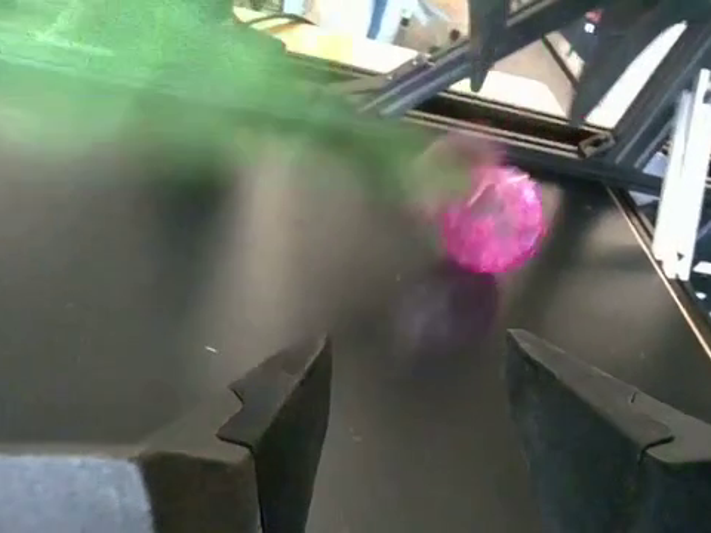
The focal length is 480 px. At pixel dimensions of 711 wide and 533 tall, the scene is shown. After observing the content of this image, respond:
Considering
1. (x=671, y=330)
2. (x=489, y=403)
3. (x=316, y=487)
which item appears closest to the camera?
(x=316, y=487)

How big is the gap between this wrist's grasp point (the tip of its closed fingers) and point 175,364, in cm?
13.6

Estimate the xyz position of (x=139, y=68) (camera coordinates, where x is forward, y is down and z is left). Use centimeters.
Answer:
(33.3, -13.4, 14.6)

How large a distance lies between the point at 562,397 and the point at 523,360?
0.050 feet

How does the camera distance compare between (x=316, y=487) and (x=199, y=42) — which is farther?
(x=199, y=42)

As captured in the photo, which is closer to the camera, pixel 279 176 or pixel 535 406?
pixel 535 406

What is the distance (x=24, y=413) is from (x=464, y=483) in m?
0.17

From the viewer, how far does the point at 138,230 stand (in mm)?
252

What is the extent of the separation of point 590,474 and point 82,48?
0.37 metres

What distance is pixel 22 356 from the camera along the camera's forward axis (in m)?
0.20

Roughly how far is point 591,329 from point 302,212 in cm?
18.8

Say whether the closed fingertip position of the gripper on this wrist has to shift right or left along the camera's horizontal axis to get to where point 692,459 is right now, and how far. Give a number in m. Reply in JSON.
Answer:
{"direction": "right", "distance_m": 0.022}

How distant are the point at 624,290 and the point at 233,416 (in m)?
0.32

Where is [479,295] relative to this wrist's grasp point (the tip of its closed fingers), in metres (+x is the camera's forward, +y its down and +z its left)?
(0.171, -0.003, -0.057)

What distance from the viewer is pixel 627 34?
0.25 meters

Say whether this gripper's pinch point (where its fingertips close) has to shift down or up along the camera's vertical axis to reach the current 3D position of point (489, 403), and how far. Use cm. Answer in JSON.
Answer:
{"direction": "down", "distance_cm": 4.7}

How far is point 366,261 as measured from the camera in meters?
0.28

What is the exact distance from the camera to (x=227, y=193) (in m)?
0.29

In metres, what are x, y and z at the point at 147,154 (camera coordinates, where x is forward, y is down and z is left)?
(0.293, -0.067, 0.124)

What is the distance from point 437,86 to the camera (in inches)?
13.52

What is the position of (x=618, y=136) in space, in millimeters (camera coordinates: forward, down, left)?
(389, -108, -220)

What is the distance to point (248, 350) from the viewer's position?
0.22 m

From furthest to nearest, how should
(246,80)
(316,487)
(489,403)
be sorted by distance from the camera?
1. (246,80)
2. (489,403)
3. (316,487)

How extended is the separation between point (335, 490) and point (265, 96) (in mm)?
272

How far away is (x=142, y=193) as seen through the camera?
0.890 ft

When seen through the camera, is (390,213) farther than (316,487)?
Yes

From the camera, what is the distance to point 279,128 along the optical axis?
1.131 feet
